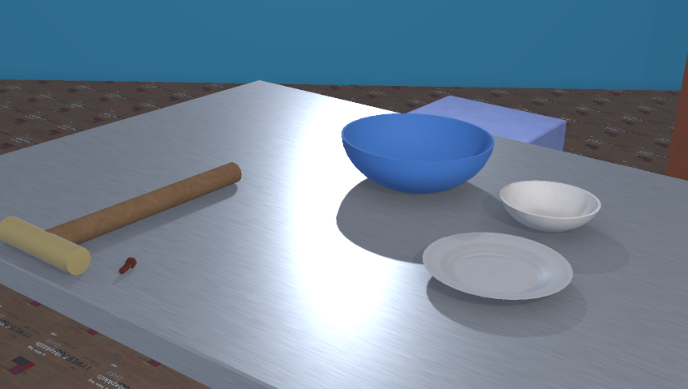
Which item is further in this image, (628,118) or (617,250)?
(628,118)

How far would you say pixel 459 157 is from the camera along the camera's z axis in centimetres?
110.4

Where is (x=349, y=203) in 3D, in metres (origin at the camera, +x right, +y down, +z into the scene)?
(0.006, 0.010, 1.007)

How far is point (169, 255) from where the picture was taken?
867mm

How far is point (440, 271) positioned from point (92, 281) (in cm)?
32.4

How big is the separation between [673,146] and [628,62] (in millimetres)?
1459

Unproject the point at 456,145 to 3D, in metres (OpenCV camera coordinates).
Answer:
(0.143, -0.062, 1.117)

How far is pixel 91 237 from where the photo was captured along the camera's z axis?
0.883 metres

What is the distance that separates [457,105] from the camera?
2.451 metres

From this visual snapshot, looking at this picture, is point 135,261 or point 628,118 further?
point 628,118

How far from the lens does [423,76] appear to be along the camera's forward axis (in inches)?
174.66

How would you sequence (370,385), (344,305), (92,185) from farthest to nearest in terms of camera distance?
(92,185)
(344,305)
(370,385)

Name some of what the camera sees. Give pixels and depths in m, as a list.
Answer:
- plate (497, 266): 0.862 m

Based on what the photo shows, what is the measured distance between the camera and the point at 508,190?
0.992 m

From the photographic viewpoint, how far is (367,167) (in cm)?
100.6

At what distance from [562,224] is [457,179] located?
13.7 centimetres

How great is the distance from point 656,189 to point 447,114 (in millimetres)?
1307

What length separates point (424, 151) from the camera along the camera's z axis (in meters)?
1.130
